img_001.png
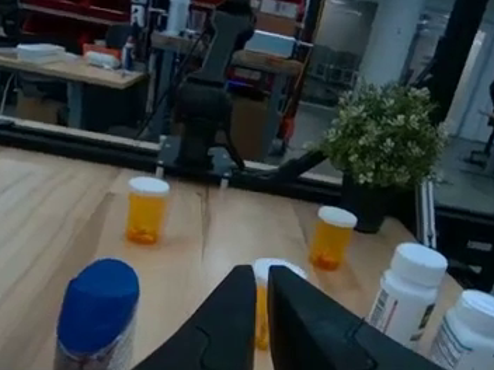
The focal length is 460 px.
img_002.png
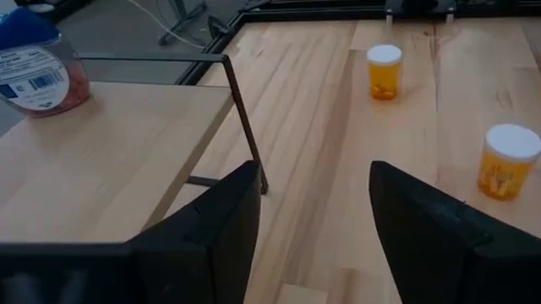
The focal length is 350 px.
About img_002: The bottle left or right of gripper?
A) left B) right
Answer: A
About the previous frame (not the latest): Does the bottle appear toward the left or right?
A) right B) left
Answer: A
